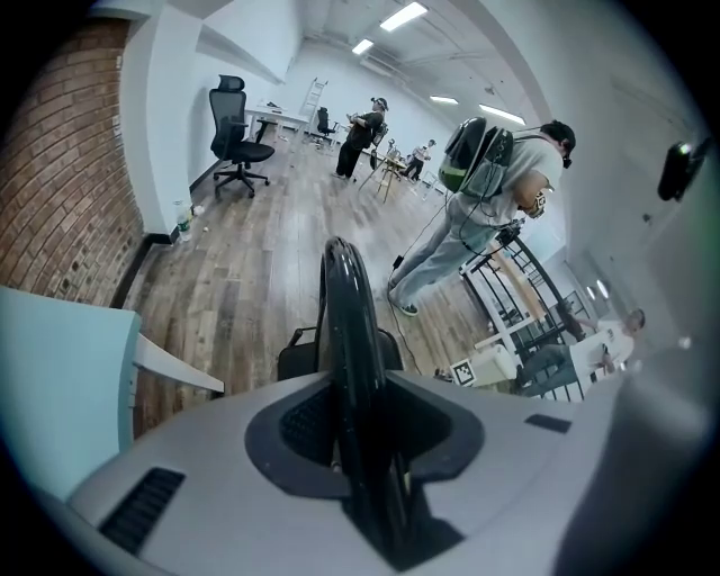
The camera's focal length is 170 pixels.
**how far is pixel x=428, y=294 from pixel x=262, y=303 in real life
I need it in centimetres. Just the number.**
162.9

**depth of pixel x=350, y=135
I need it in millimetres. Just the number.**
2450

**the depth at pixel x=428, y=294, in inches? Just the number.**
72.6

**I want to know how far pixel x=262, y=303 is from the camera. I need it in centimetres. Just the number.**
99.3

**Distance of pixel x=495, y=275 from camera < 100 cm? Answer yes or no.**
No.

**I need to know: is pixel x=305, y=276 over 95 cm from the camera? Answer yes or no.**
Yes.

